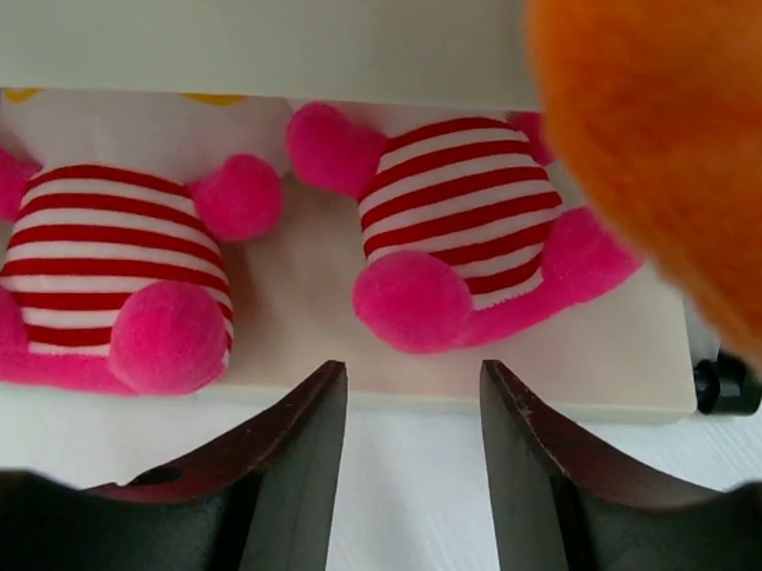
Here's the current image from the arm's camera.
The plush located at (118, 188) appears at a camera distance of 20.0 cm.
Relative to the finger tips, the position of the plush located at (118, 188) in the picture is higher.
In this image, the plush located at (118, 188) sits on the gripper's left.
